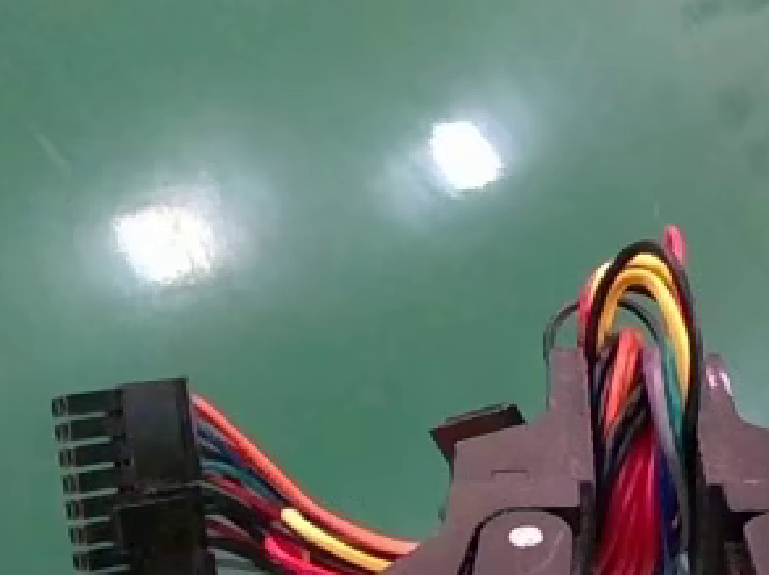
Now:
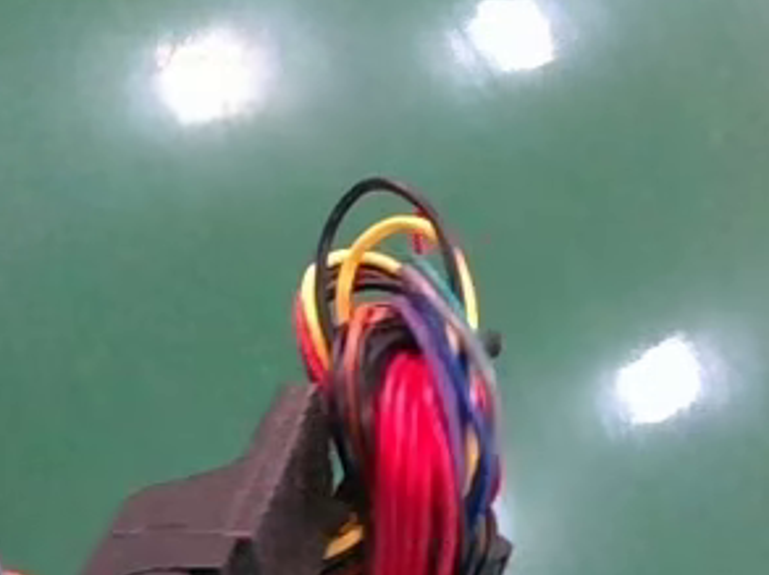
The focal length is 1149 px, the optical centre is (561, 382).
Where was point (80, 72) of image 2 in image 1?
[28, 230]
